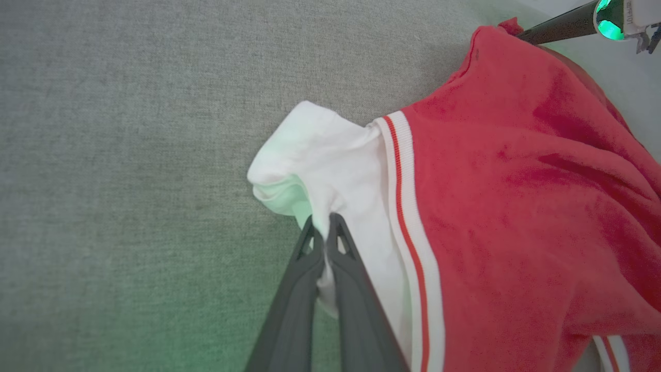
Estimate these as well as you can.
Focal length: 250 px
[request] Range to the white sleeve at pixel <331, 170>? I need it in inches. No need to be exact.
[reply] 5 inches.
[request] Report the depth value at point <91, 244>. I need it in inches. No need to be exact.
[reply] 4 inches.
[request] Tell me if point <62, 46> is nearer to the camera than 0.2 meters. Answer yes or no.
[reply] Yes.
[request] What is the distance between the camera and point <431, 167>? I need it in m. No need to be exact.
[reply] 0.14 meters.
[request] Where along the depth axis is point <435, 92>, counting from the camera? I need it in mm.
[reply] 159 millimeters.
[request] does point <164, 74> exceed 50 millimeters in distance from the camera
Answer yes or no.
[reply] Yes.
